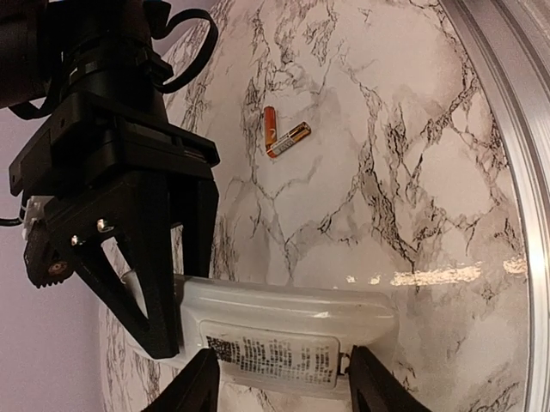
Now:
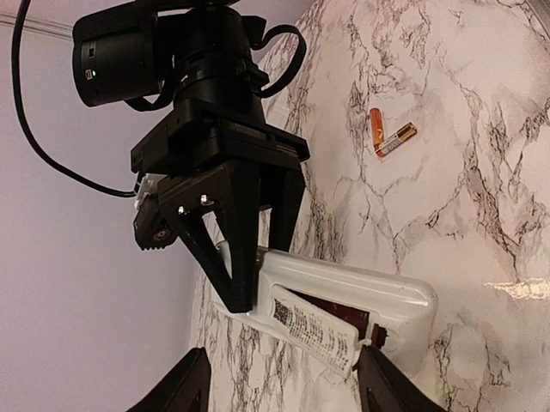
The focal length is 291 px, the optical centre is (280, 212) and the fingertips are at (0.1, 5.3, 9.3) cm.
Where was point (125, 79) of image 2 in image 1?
[5, 79]
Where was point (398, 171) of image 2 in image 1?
[290, 173]
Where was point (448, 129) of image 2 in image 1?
[344, 129]
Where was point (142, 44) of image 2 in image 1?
[24, 35]
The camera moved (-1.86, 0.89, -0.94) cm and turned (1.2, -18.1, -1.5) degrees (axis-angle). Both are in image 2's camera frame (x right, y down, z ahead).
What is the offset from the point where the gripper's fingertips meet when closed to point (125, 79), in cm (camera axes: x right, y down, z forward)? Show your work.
Match in image 1: (5, 79)
Lens distortion: too large to triangulate
Estimated depth ≈ 15.8 cm
Right of the camera ≈ -10.2 cm
Down from the camera ≈ -8.7 cm
From the fingertips = (right, down, depth) - fingertips = (-10.2, -8.7, 15.8) - (0.1, 5.3, 9.3) = (-10.3, -14.0, 6.5) cm
Between the fingers? no
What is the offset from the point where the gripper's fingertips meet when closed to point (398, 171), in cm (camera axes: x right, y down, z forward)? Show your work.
Match in image 1: (290, 173)
Lens distortion: too large to triangulate
Estimated depth ≈ 23.3 cm
Right of the camera ≈ 10.1 cm
Down from the camera ≈ -3.5 cm
From the fingertips = (right, down, depth) - fingertips = (10.1, -3.5, 23.3) - (0.1, 5.3, 9.3) = (10.0, -8.8, 14.0) cm
Between the fingers? no
